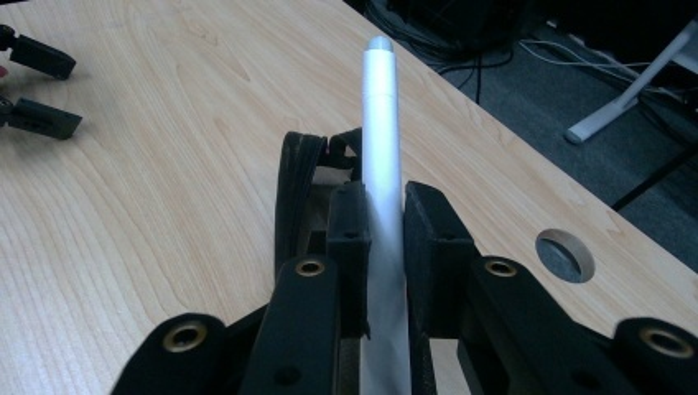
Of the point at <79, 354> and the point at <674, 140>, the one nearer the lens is the point at <79, 354>.
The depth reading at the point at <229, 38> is 16 in.
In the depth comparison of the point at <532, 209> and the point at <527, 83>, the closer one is the point at <532, 209>.
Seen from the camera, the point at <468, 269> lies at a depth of 3 in.
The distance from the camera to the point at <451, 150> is 14 in.
